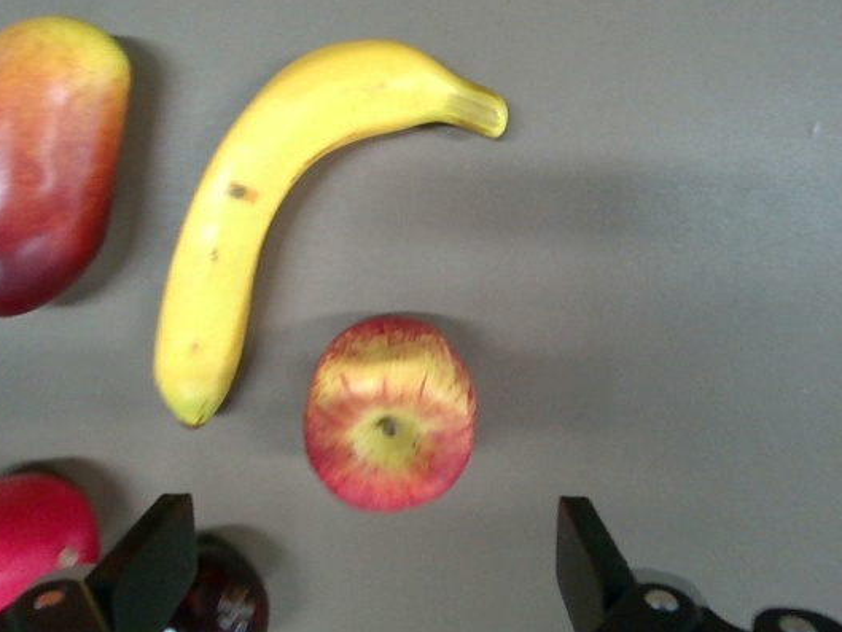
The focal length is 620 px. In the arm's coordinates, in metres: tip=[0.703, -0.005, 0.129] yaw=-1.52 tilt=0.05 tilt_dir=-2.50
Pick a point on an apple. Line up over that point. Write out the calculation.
Apple: at (390, 414)
Spot straight below the gripper: (381, 441)
Offset right in the picture ≈ 0.004 m
Offset up in the picture ≈ 0.010 m
Picture right, in the arm's axes = (cos(yaw), sin(yaw)) = (cos(-1.52), sin(-1.52)) = (0.051, -0.999)
Picture up, in the arm's axes = (-sin(yaw), cos(yaw)) = (0.999, 0.051)
Move = offset right × picture right + offset up × picture up = 0.004 × (0.051, -0.999) + 0.010 × (0.999, 0.051) = (0.010, -0.003) m
Goal = tip + move = (0.703, -0.005) + (0.010, -0.003) = (0.713, -0.008) m
Length of the move = √(0.010² + (-0.003)²) = 0.010 m
Lined up already (within 0.02 m)? 0.010 < 0.02, so yes
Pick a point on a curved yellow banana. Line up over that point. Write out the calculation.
Curved yellow banana: at (276, 195)
Spot straight below the gripper: (381, 441)
Offset right in the picture ≈ -0.039 m
Offset up in the picture ≈ 0.092 m
Picture right, in the arm's axes = (cos(yaw), sin(yaw)) = (cos(-1.52), sin(-1.52)) = (0.051, -0.999)
Picture up, in the arm's axes = (-sin(yaw), cos(yaw)) = (0.999, 0.051)
Move = offset right × picture right + offset up × picture up = -0.039 × (0.051, -0.999) + 0.092 × (0.999, 0.051) = (0.090, 0.044) m
Goal = tip + move = (0.703, -0.005) + (0.090, 0.044) = (0.793, 0.039) m
Length of the move = √(0.090² + 0.044²) = 0.100 m
Lined up already (within 0.02 m)? 0.100 ≥ 0.02, so no
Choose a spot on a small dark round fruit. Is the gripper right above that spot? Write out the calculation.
Small dark round fruit: at (218, 618)
Spot straight below the gripper: (381, 441)
Offset right in the picture ≈ -0.070 m
Offset up in the picture ≈ -0.082 m
Picture right, in the arm's axes = (cos(yaw), sin(yaw)) = (cos(-1.52), sin(-1.52)) = (0.051, -0.999)
Picture up, in the arm's axes = (-sin(yaw), cos(yaw)) = (0.999, 0.051)
Move = offset right × picture right + offset up × picture up = -0.070 × (0.051, -0.999) + (-0.082) × (0.999, 0.051) = (-0.085, 0.066) m
Goal = tip + move = (0.703, -0.005) + (-0.085, 0.066) = (0.618, 0.061) m
Length of the move = √((-0.085)² + 0.066²) = 0.108 m
Lined up (within 0.02 m)? 0.108 ≥ 0.02, so no
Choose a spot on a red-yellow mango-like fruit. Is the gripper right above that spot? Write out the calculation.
Red-yellow mango-like fruit: at (19, 164)
Spot straight below the gripper: (381, 441)
Offset right in the picture ≈ -0.127 m
Offset up in the picture ≈ 0.104 m
Picture right, in the arm's axes = (cos(yaw), sin(yaw)) = (cos(-1.52), sin(-1.52)) = (0.051, -0.999)
Picture up, in the arm's axes = (-sin(yaw), cos(yaw)) = (0.999, 0.051)
Move = offset right × picture right + offset up × picture up = -0.127 × (0.051, -0.999) + 0.104 × (0.999, 0.051) = (0.097, 0.132) m
Goal = tip + move = (0.703, -0.005) + (0.097, 0.132) = (0.800, 0.127) m
Length of the move = √(0.097² + 0.132²) = 0.164 m
Lined up (within 0.02 m)? 0.164 ≥ 0.02, so no
